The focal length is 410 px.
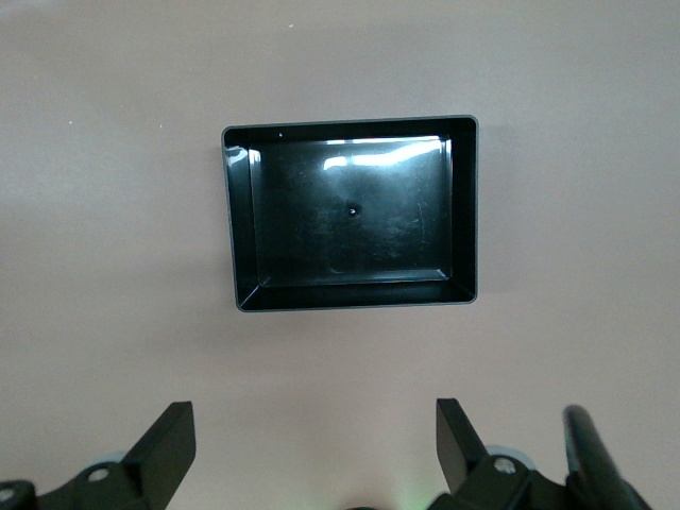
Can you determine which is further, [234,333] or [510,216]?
[234,333]

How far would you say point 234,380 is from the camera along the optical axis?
0.678 meters

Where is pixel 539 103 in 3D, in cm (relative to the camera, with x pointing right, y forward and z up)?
(28.6, 59.5, 22.3)

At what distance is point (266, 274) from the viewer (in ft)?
2.122

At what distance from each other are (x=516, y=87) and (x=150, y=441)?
0.639 m

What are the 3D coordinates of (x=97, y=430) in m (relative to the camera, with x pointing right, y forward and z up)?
(-0.421, 0.698, -0.299)

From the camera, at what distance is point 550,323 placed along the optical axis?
2.126 ft

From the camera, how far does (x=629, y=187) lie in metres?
0.610

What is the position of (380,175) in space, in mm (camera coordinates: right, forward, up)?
(57, 618, 121)

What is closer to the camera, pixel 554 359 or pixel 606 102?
pixel 606 102

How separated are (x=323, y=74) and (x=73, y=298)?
0.529 m

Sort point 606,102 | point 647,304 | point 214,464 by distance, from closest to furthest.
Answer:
point 606,102 < point 647,304 < point 214,464

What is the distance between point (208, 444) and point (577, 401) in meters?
0.620

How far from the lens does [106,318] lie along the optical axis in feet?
2.181

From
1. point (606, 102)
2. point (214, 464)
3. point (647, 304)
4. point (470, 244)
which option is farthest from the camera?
point (214, 464)

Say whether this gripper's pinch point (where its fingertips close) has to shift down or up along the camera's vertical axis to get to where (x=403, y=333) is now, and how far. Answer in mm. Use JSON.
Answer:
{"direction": "down", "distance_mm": 63}

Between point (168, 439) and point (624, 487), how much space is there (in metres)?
0.123

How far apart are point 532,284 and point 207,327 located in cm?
52.1

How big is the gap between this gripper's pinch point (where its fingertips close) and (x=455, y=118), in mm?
439

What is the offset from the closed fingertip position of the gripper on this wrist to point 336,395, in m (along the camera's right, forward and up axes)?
(0.000, 0.514, -0.170)

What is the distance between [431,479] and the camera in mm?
698

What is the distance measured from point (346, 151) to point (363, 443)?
1.573 feet

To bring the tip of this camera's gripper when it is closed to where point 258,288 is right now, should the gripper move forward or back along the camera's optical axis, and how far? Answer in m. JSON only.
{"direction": "forward", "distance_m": 0.475}

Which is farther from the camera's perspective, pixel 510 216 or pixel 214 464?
pixel 214 464

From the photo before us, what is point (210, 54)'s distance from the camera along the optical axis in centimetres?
59.5

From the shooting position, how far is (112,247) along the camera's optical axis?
2.116 ft

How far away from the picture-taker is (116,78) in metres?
0.603
